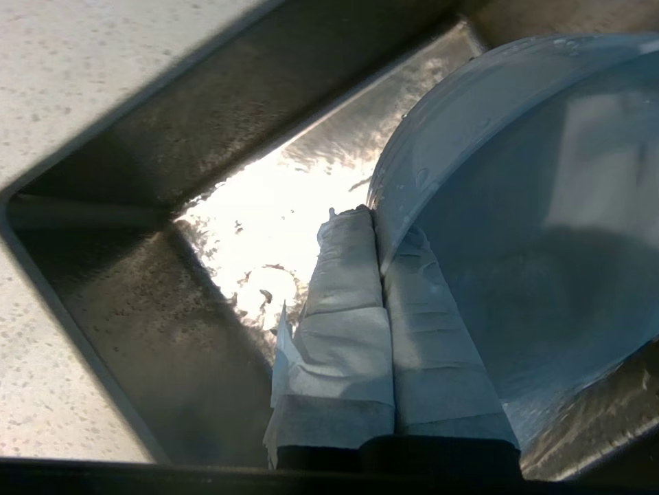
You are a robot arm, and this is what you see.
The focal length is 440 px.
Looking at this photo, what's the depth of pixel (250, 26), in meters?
Approximately 0.251 meters
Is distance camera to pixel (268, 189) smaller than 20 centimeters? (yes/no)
No
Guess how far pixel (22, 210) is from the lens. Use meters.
Approximately 0.272 meters
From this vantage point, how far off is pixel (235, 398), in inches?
Approximately 15.0 inches
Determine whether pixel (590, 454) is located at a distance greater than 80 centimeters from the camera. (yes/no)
No
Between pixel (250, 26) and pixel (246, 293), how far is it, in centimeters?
Approximately 27.9 centimeters
